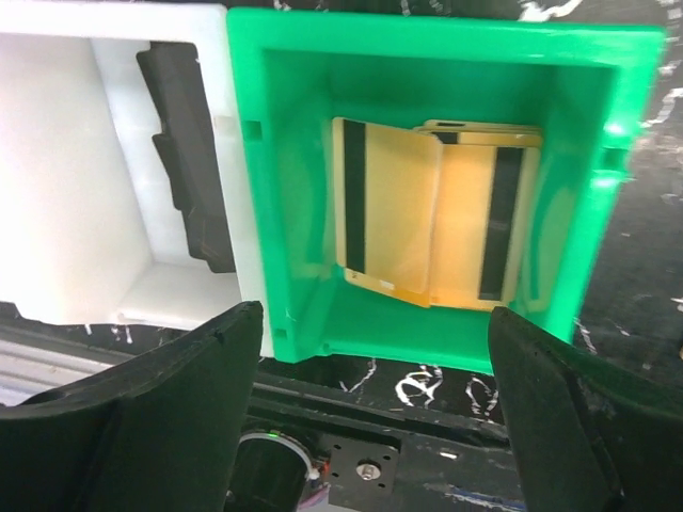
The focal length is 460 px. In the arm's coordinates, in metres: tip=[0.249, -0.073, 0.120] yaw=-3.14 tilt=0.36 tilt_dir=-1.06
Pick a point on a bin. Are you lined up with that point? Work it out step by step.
Bin: pixel (447, 37)
Going straight down, the gripper lands at: (408, 201)
Offset right in the picture ≈ 0.016 m
Offset up in the picture ≈ 0.080 m
Picture right, in the arm's axes = (cos(yaw), sin(yaw)) = (cos(-3.14), sin(-3.14)) = (-1.000, -0.002)
Picture up, in the arm's axes = (-sin(yaw), cos(yaw)) = (0.002, -1.000)
Move = offset right × picture right + offset up × picture up = 0.016 × (-1.000, -0.002) + 0.080 × (0.002, -1.000) = (-0.016, -0.080) m
Goal = tip + move = (0.249, -0.073) + (-0.016, -0.080) = (0.233, -0.153) m
Length of the move = √((-0.016)² + (-0.080)²) = 0.082 m
Lined up (within 0.02 m)? 0.082 ≥ 0.02, so no
